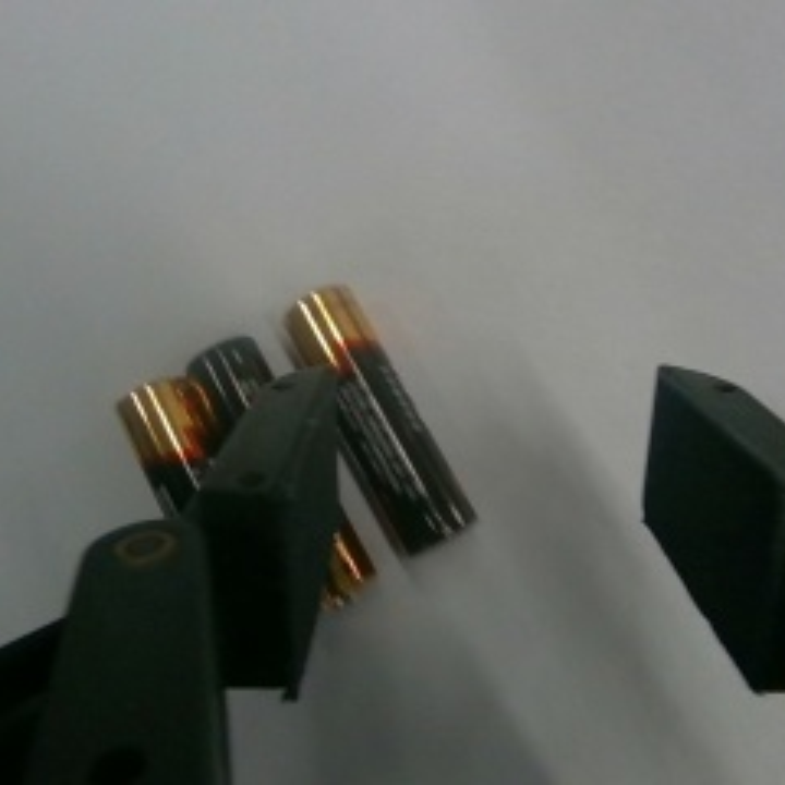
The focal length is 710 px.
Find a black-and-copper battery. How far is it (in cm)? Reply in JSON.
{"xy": [390, 449], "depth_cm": 12.7}
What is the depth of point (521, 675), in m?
0.13
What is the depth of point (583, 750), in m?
0.12
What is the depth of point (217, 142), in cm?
14.7
